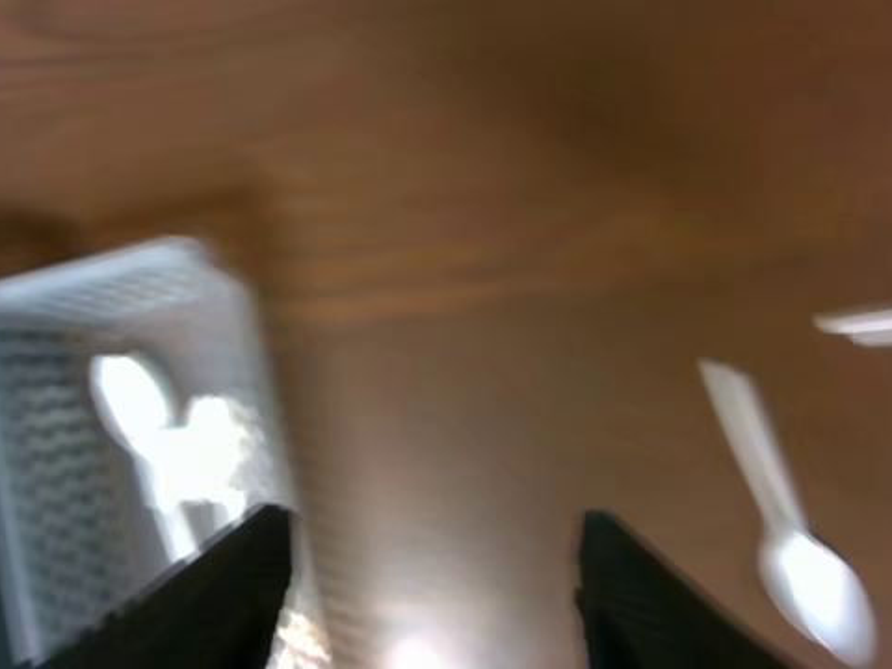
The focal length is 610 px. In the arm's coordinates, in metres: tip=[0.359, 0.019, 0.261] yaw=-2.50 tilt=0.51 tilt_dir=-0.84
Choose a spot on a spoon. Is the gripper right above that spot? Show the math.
Spoon: pixel (814, 586)
Going straight down, the gripper lands at: (457, 425)
Gap right in the picture ≈ 0.208 m
Gap up in the picture ≈ -0.091 m
Picture right, in the arm's axes = (cos(yaw), sin(yaw)) = (cos(-2.50), sin(-2.50)) = (-0.801, -0.598)
Picture up, in the arm's axes = (-sin(yaw), cos(yaw)) = (0.598, -0.801)
Move = gap right · picture right + gap up · picture up = 0.208 · (-0.801, -0.598) + (-0.091) · (0.598, -0.801) = (-0.221, -0.051) m
Target = tip + move = (0.359, 0.019) + (-0.221, -0.051) = (0.138, -0.032) m
Length of the move = √((-0.221)² + (-0.051)²) = 0.227 m
Lined up (within 0.02 m)? 0.227 ≥ 0.02, so no
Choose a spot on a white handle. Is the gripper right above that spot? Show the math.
White handle: pixel (744, 420)
Going straight down, the gripper lands at: (457, 425)
Gap right in the picture ≈ 0.171 m
Gap up in the picture ≈ 0.005 m
Picture right, in the arm's axes = (cos(yaw), sin(yaw)) = (cos(-2.50), sin(-2.50)) = (-0.801, -0.598)
Picture up, in the arm's axes = (-sin(yaw), cos(yaw)) = (0.598, -0.801)
Move = gap right · picture right + gap up · picture up = 0.171 · (-0.801, -0.598) + 0.005 · (0.598, -0.801) = (-0.134, -0.106) m
Target = tip + move = (0.359, 0.019) + (-0.134, -0.106) = (0.225, -0.087) m
Length of the move = √((-0.134)² + (-0.106)²) = 0.171 m
Lined up (within 0.02 m)? 0.171 ≥ 0.02, so no
